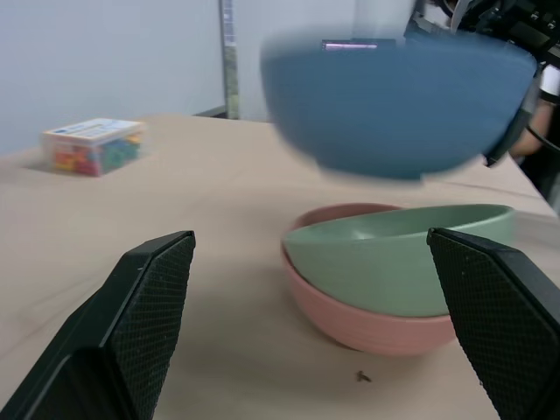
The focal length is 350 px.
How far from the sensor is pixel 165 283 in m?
0.079

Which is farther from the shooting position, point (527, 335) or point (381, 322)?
point (381, 322)

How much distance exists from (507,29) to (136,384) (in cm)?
23.7

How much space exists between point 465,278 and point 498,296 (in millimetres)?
13

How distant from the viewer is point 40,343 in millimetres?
228

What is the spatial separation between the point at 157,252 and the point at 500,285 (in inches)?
2.89

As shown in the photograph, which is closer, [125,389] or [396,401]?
[125,389]

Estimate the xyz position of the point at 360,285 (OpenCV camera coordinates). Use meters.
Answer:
(0.040, 0.037, 0.173)

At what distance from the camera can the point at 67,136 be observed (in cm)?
49.9

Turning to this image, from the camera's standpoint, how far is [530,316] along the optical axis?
6.1 centimetres

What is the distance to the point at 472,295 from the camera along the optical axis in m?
0.079

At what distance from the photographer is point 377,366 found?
20.5 centimetres

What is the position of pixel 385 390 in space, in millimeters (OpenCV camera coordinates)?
(58, 100, 191)

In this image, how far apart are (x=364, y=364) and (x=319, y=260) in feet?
0.256

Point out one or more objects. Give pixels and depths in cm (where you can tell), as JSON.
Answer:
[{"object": "blue bowl", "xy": [394, 104]}, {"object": "pink bowl", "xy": [349, 324], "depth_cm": 18.4}, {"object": "green bowl", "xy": [394, 255]}]

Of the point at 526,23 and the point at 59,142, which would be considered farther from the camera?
the point at 59,142

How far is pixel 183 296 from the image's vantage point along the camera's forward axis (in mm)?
92

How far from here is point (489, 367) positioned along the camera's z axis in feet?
0.239
